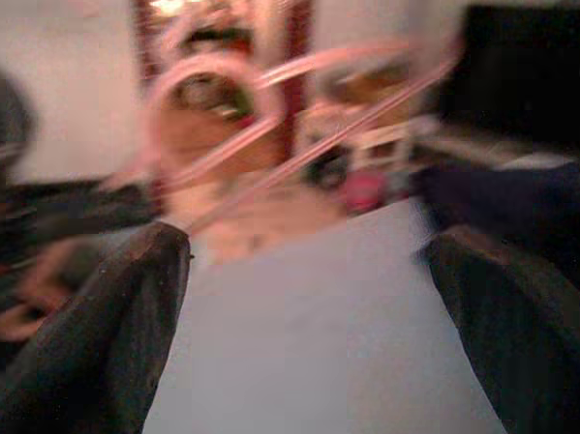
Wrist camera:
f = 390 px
> Would you say the spot at pixel column 282, row 294 is behind the spot at pixel column 570, row 294, depth-wise, from the camera's view?
[A] No
[B] Yes
B
> Range to the spot at pixel column 469, row 341?
[A] 8.5 centimeters
[B] 4.2 centimeters
A
> Please tell me whether the spot at pixel column 246, row 356 or the spot at pixel column 528, row 312 is farther from the camera.
[A] the spot at pixel column 246, row 356
[B] the spot at pixel column 528, row 312
A
> What distance is the spot at pixel column 126, row 309 from the camera at?
[A] 3.2 centimeters
[B] 4.6 centimeters
[C] 6.6 centimeters
C
> Tell me the distance from the viewpoint to the spot at pixel column 408, row 245.
[A] 73.5 centimeters
[B] 34.7 centimeters
B
> Between the spot at pixel column 408, row 245 and the spot at pixel column 126, row 309, how far is it?
[A] 7.8 centimeters
[B] 15.6 centimeters
[C] 30.9 centimeters
C
